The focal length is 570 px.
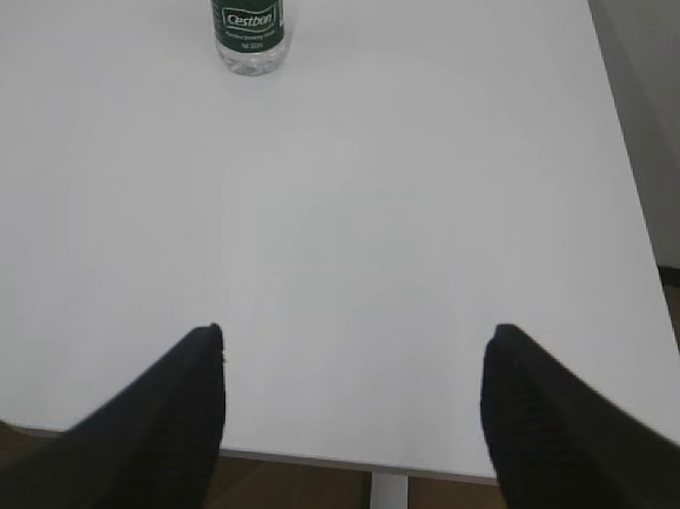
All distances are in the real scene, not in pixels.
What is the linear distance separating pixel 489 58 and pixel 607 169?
153mm

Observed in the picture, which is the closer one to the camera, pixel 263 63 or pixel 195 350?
pixel 195 350

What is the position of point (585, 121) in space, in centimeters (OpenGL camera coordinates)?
(21.0, 11.4, -48.6)

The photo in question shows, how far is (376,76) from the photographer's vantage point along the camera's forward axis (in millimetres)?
502

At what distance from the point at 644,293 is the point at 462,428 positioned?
16.6 centimetres

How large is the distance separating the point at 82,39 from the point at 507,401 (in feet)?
1.706

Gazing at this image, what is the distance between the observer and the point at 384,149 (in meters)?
0.456

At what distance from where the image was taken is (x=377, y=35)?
53.3cm

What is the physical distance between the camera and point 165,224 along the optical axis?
15.99 inches

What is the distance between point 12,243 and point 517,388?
38.4 centimetres

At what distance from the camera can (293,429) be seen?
33.6cm

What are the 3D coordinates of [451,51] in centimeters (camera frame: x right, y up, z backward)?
(10.4, 19.0, -52.6)

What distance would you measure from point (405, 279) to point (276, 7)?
238 mm

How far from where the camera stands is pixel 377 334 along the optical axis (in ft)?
1.211

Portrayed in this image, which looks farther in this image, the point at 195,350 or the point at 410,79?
the point at 410,79

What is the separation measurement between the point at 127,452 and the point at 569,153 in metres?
0.456

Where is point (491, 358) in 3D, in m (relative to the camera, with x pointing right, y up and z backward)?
(0.030, -0.020, -0.113)

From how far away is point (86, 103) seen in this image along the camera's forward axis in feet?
1.525

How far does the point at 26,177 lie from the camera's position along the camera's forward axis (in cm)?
42.1

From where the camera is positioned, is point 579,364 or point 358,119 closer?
point 579,364

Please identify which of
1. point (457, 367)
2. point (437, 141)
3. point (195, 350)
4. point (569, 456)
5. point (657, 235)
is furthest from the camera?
point (657, 235)

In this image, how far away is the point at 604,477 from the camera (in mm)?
69

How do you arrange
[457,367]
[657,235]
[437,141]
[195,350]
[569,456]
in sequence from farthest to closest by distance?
1. [657,235]
2. [437,141]
3. [457,367]
4. [195,350]
5. [569,456]
